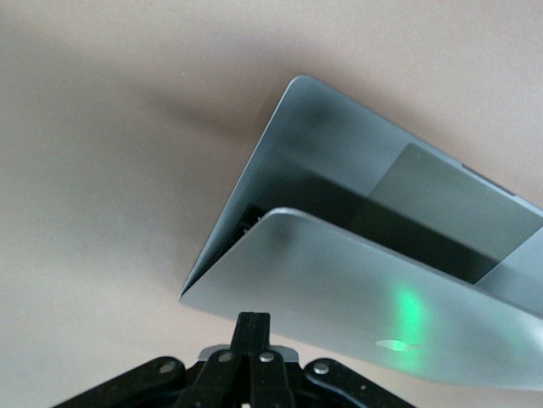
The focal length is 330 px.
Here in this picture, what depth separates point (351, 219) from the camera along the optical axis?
0.785 feet

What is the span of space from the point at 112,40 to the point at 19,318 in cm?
27.1

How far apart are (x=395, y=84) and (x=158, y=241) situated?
0.653 ft

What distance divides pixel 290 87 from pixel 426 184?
0.12m

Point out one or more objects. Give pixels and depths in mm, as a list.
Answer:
- lid (365, 309): 247 mm
- green glow (408, 306): 235 mm

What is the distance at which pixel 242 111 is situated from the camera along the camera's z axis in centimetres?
20.1

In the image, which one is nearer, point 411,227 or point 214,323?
point 411,227

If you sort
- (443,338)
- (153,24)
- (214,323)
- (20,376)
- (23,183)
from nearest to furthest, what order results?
(153,24)
(23,183)
(443,338)
(214,323)
(20,376)

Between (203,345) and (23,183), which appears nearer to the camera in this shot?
(23,183)

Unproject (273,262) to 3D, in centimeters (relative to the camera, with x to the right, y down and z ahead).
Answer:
(0.0, 3.6, 21.7)

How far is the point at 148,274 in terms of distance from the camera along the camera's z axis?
27.2 centimetres

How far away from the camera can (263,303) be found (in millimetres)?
262

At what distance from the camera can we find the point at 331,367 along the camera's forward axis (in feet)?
0.36

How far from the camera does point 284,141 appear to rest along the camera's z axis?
0.21 meters

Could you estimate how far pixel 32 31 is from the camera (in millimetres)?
175

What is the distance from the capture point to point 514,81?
0.19m

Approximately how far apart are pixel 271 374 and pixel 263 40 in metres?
0.16

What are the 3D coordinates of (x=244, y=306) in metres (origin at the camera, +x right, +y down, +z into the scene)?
(-0.024, 0.082, 0.273)
